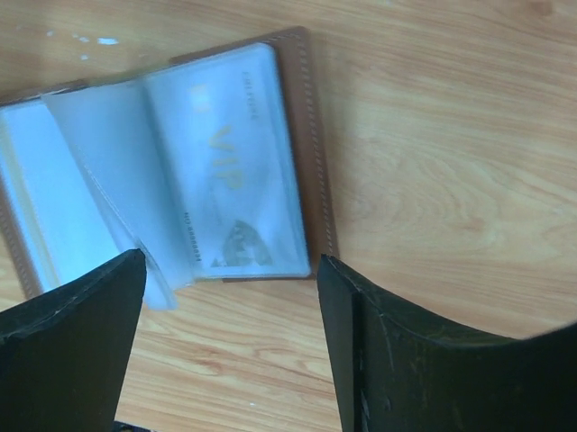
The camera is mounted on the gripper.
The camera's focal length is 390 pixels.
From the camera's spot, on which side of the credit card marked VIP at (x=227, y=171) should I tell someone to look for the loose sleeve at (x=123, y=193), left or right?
left
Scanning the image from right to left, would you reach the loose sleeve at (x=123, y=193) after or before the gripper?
after
